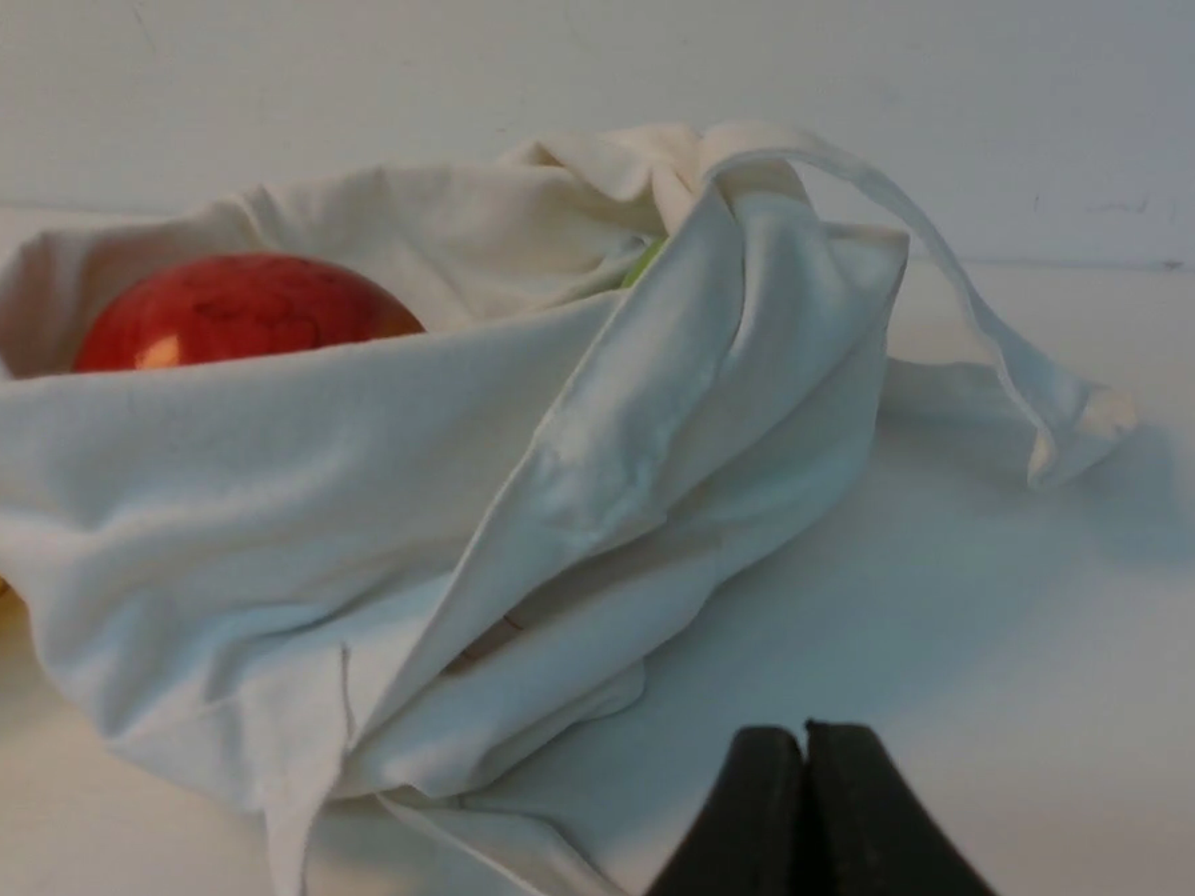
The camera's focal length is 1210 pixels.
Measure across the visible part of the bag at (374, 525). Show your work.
Real span ≈ 22.0 cm
Endpoints: (130, 760), (789, 129)
Apparent span = sqrt((789 - 130)^2 + (760 - 129)^2) = 912 px
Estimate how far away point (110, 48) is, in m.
0.567
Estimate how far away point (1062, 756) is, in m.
0.315
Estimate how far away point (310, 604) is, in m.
0.264
